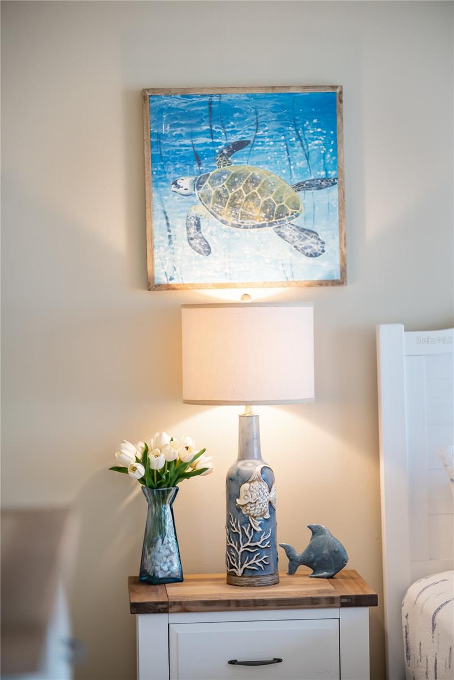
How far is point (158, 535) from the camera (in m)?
4.752
